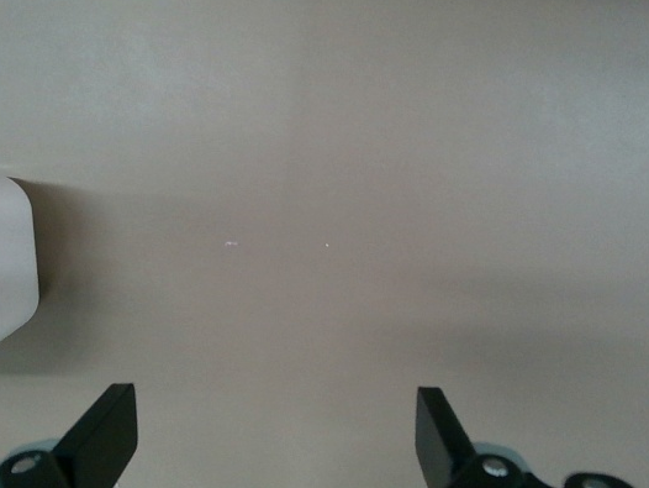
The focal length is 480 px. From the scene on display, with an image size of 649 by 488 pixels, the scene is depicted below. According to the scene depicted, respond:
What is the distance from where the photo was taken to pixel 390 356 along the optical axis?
617mm

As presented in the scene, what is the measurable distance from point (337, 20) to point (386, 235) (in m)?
0.259

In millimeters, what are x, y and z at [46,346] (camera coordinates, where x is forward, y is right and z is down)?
(621, -366, 135)

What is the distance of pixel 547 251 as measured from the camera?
0.590 meters

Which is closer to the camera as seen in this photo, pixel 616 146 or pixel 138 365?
pixel 616 146

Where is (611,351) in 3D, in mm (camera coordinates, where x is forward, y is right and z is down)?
(612, 362, 135)

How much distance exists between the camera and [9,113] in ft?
1.849

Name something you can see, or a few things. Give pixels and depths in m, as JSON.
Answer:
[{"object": "box", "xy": [8, 248], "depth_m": 0.514}]

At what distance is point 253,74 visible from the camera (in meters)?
0.554

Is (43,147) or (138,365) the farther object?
(138,365)

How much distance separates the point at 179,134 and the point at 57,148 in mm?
154

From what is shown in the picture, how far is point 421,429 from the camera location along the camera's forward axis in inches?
6.02

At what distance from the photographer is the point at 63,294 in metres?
0.607

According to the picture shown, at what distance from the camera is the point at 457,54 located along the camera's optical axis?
548 millimetres

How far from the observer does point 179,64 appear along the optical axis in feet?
1.811

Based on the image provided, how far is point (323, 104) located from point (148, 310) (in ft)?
1.116

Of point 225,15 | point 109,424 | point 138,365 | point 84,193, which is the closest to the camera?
point 109,424

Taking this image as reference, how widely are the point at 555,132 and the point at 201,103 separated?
42.2 centimetres
